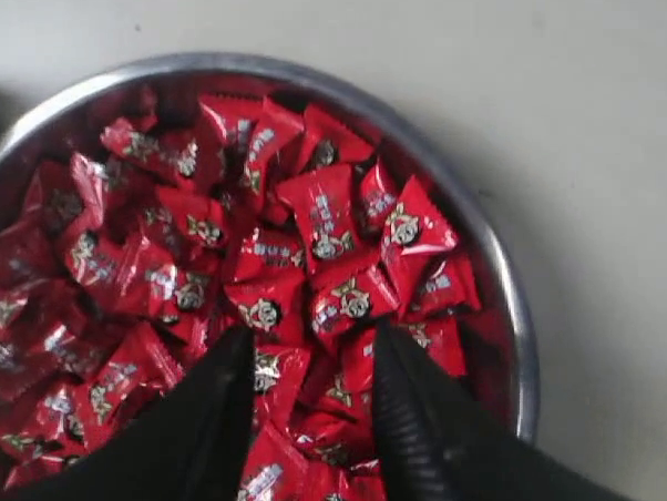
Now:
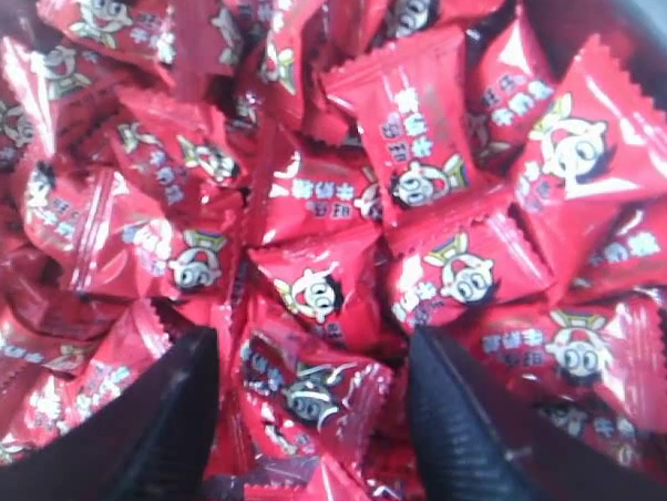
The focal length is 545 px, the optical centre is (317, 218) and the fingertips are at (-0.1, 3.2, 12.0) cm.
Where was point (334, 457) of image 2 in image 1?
[270, 416]
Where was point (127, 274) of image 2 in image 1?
[143, 300]
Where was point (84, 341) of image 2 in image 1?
[105, 348]
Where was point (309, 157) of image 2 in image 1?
[265, 231]
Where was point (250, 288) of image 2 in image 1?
[222, 312]
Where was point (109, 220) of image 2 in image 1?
[136, 265]
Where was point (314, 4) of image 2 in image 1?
[273, 149]
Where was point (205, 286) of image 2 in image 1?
[195, 308]
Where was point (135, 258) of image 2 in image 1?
[149, 290]
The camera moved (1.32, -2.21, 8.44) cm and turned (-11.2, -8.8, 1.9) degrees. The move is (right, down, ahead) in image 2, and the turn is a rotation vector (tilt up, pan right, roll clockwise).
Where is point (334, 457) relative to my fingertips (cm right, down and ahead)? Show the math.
In image 1: (270, 416)
Lens distortion: small
Without the rotation = (270, 416) rotated by (11.2, 8.8, -1.9) degrees = (359, 302)
Shift in y = 302 - 457 = -155 px
Pixels from centre = 302 - 218 = 84 px
Depth = (focal length × move down - pixels from centre × move ahead) / shift = (545 × (-2.21) - 84 × 8.44) / (-155) = (-1204.45 - 708.96) / (-155) = -1913.41 / (-155) = 12.3 cm
Right of the camera = (x - centre x) × depth / focal length = (334 - 317) × 12.3 / 545 = 0.4 cm
Down from the camera = (y - centre y) × depth / focal length = (457 - 218) × 12.3 / 545 = 5.4 cm
Offset = (right, down, depth) - fingertips = (0.4, 5.4, 12.3) - (-0.1, 3.2, 12.0) = (0.5, 2.2, 0.3) cm
Is that point where the fingertips would close? no
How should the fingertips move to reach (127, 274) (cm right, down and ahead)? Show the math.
In image 1: (143, 300)
Lens distortion: small
Without the rotation = (143, 300) rotated by (11.2, 8.8, -1.9) degrees = (234, 196)
Shift in x = 234 - 127 = 107 px
Pixels from centre = 234 - 317 = -83 px
Depth = (focal length × move right - pixels from centre × move ahead) / shift = (545 × 1.32 - (-83) × 8.44) / 107 = (719.4 - (-700.52)) / 107 = 1419.92 / 107 = 13.3 cm
Right of the camera = (x - centre x) × depth / focal length = (127 - 317) × 13.3 / 545 = -4.6 cm
Down from the camera = (y - centre y) × depth / focal length = (274 - 218) × 13.3 / 545 = 1.4 cm
Offset = (right, down, depth) - fingertips = (-4.6, 1.4, 13.3) - (-0.1, 3.2, 12.0) = (-4.5, -1.8, 1.3) cm
Is that point where the fingertips would close? no
